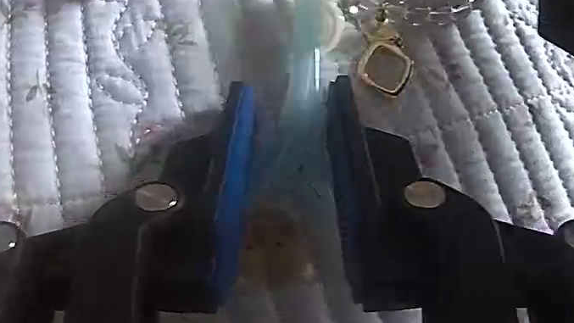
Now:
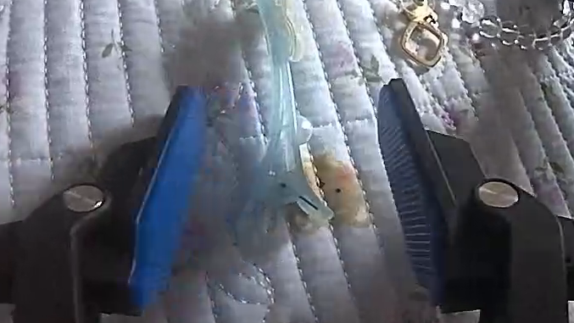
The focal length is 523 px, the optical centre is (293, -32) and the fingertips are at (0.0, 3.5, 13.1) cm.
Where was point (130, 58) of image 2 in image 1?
[55, 101]
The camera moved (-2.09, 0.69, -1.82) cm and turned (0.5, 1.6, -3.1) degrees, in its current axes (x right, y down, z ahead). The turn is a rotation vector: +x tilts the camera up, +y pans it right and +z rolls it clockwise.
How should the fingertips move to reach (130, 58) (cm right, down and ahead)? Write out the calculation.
In image 1: (55, 101)
Lens distortion: too large to triangulate
Depth ≈ 13.6 cm
Right of the camera ≈ -4.4 cm
Down from the camera ≈ 2.5 cm
From the fingertips = (right, down, depth) - fingertips = (-4.4, 2.5, 13.6) - (0.0, 3.5, 13.1) = (-4.4, -1.0, 0.5) cm
Between the fingers? maybe
